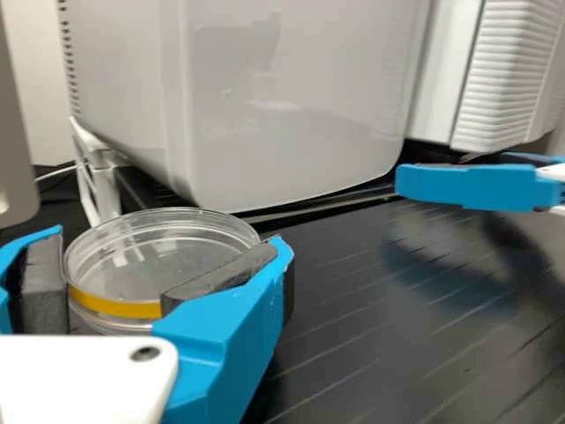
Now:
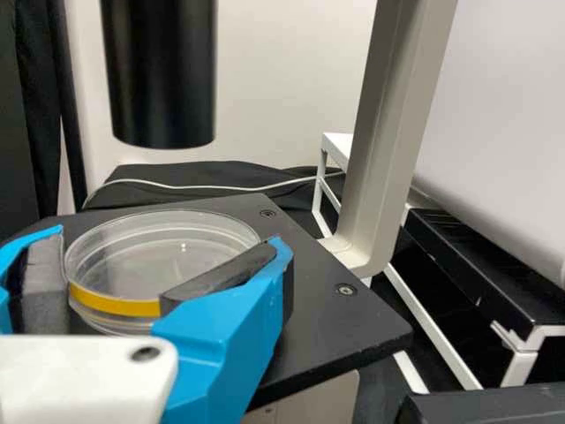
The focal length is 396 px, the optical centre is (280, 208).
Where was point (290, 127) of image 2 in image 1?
[48, 119]
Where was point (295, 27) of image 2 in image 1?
[26, 13]
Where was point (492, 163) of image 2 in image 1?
[126, 108]
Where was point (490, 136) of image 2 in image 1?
[119, 85]
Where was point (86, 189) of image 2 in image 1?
out of view
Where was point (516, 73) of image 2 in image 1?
[116, 28]
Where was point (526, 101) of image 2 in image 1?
[124, 50]
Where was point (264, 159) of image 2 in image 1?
hidden
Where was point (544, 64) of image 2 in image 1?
[123, 17]
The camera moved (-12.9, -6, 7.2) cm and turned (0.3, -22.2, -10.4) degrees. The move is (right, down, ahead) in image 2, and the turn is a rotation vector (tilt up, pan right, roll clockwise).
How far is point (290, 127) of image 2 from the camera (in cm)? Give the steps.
In image 1: (48, 119)
Lens distortion: small
Without the rotation = (48, 119) rotated by (-0.3, 22.2, 10.4) degrees = (239, 109)
Shift in x = 239 - 290 = -51 px
Pixels from centre = 239 - 280 = -41 px
Depth = (focal length * move right - pixels from centre * move ahead) / shift = (396 * (-12.9) - (-41) * 7.2) / (-51) = (-5108.4 - (-295.2)) / (-51) = -4813.2 / (-51) = 94.4 cm
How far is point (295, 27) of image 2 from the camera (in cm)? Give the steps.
In image 1: (26, 13)
Lens distortion: small
Without the rotation = (26, 13) rotated by (-0.3, 22.2, 10.4) degrees = (238, 17)
Shift in x = 238 - 295 = -57 px
Pixels from centre = 238 - 280 = -42 px
Depth = (focal length * move right - pixels from centre * move ahead) / shift = (396 * (-12.9) - (-42) * 7.2) / (-57) = (-5108.4 - (-302.4)) / (-57) = -4806 / (-57) = 84.3 cm
